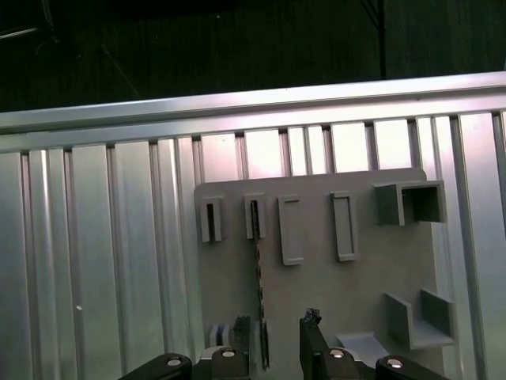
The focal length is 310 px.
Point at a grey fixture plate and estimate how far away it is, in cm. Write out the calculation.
Location: (394, 263)
Endpoints: (202, 286), (434, 269)
Span in pixels = √((434 − 202)² + (286 − 269)²) = 233 px
Actual span ≈ 20.6 cm
Depth = focal length × actual span / span in pixels = 310 × 20.6 / 233 = 27.4 cm
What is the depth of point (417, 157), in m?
0.288
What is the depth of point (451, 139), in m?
0.287
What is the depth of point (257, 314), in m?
0.273
